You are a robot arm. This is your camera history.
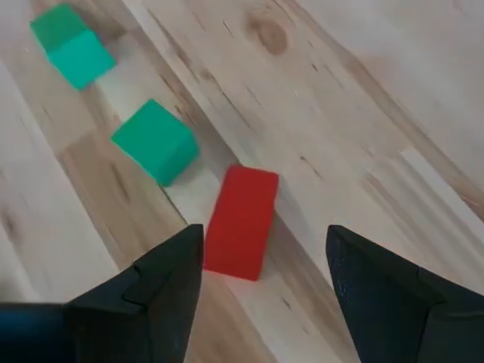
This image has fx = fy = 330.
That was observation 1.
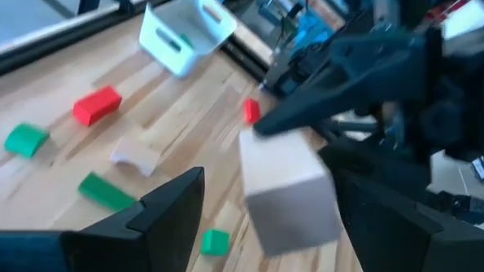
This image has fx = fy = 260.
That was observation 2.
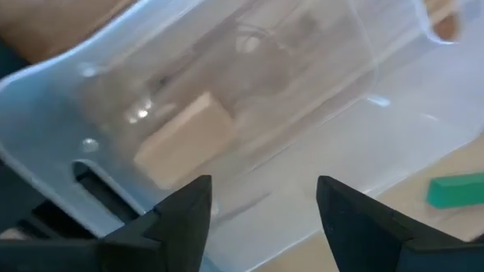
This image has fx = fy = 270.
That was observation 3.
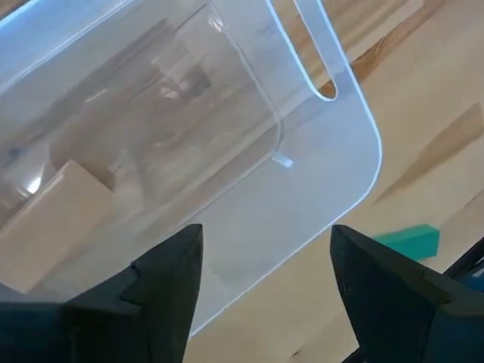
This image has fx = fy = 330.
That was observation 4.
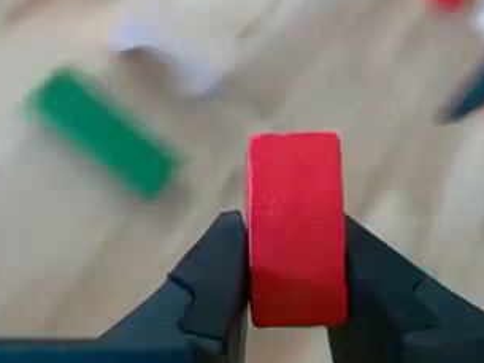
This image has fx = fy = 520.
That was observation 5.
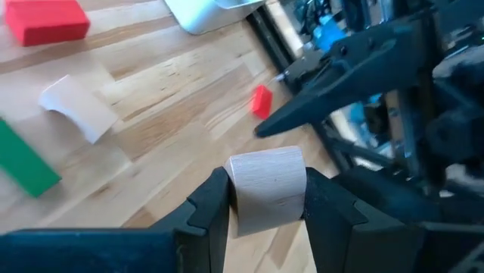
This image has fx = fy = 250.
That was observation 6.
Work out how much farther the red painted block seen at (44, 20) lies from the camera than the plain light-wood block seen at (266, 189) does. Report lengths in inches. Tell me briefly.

5.6 in.

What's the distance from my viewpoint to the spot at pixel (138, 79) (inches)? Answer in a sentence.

It's roughly 12.4 in from the lens.

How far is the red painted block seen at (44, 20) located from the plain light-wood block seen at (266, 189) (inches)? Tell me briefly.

About 11.0 in apart.

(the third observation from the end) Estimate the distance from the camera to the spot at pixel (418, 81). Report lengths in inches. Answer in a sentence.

That's 9.5 in.

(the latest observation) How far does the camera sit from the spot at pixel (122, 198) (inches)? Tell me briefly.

10.3 in.

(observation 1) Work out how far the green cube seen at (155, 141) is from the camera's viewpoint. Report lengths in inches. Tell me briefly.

Approximately 6.5 in.

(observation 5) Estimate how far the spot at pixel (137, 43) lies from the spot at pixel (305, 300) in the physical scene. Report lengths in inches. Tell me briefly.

Around 8.5 in, point to point.

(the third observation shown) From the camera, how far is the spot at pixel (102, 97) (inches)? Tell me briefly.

About 7.1 in from the camera.

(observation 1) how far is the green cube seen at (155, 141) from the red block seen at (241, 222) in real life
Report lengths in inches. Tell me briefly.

Looks like 2.3 in.

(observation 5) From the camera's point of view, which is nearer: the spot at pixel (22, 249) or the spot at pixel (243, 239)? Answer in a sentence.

The spot at pixel (243, 239) is closer.

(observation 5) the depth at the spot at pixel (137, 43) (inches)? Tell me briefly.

Looks like 10.5 in.

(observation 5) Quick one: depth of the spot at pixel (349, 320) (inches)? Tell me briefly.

About 3.1 in from the camera.

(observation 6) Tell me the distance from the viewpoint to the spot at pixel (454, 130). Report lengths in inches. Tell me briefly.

Maybe 4.7 in.

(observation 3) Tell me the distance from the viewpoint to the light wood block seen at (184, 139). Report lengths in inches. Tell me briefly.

Roughly 6.5 in from the viewpoint.

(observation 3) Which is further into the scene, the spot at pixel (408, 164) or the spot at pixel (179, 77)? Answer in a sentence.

The spot at pixel (408, 164) is further.

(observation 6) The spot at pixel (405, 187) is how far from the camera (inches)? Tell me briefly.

Somewhere near 5.5 in.

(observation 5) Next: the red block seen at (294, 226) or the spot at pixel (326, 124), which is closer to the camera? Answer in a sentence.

The red block seen at (294, 226) is nearer the lens.

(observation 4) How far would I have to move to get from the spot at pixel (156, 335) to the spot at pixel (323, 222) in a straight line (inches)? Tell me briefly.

Just about 4.0 in.

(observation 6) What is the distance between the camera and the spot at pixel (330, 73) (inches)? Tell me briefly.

Estimated at 5.7 in.

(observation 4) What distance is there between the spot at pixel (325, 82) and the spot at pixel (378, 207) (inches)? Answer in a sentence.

I'd say 4.5 in.

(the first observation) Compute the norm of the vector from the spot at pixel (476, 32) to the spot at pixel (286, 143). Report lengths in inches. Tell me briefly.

Roughly 5.7 in.

